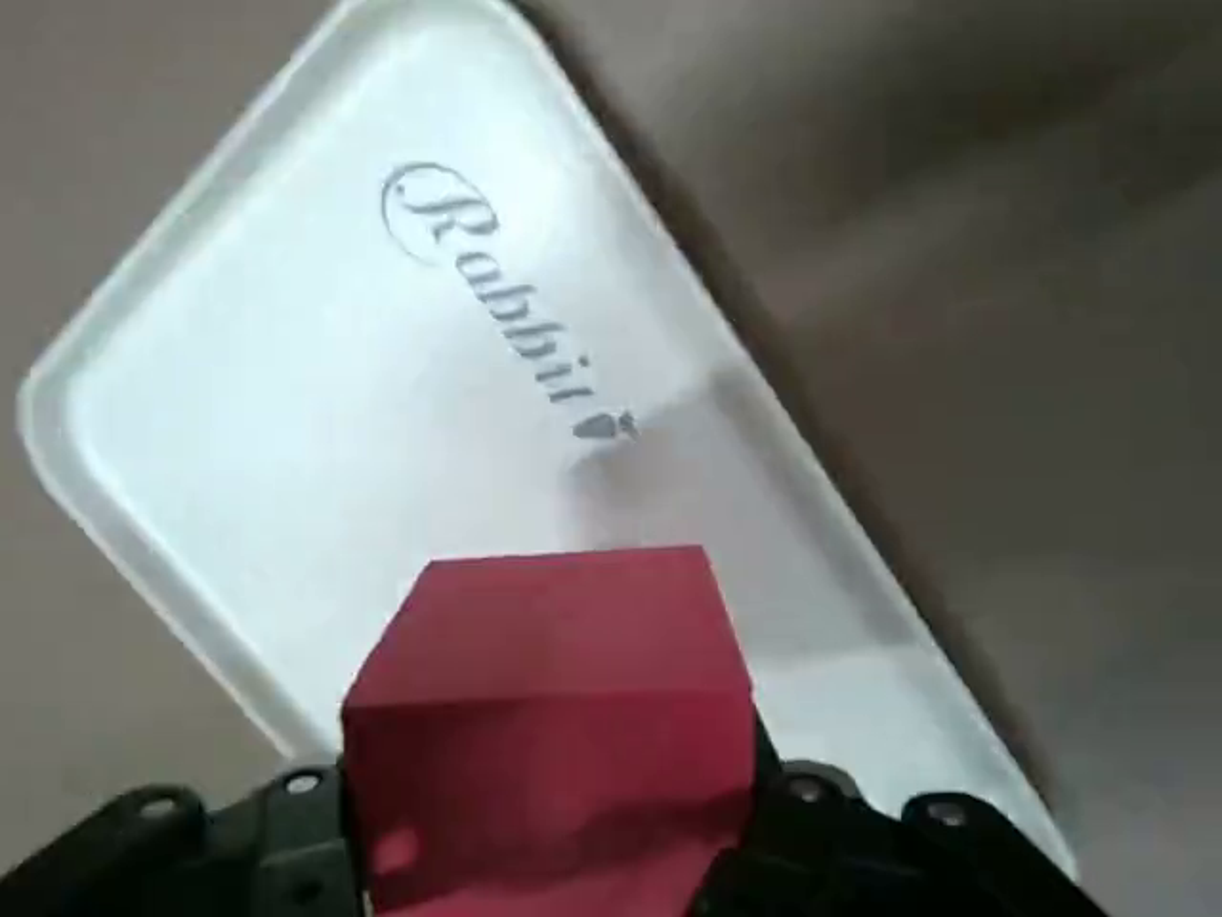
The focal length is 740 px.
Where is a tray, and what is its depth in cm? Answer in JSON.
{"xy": [409, 335], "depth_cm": 19.7}
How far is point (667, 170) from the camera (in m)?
0.166
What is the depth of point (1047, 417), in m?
0.167
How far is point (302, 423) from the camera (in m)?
0.217
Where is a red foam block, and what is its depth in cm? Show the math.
Position in the image: (548, 736)
Edges: (344, 732), (753, 732)
Size in the image = 753 - 344 = 409 px
Physical size ≈ 6.1 cm
Depth = focal length × physical size / size in the image = 740 × 6.1 / 409 = 11.0 cm
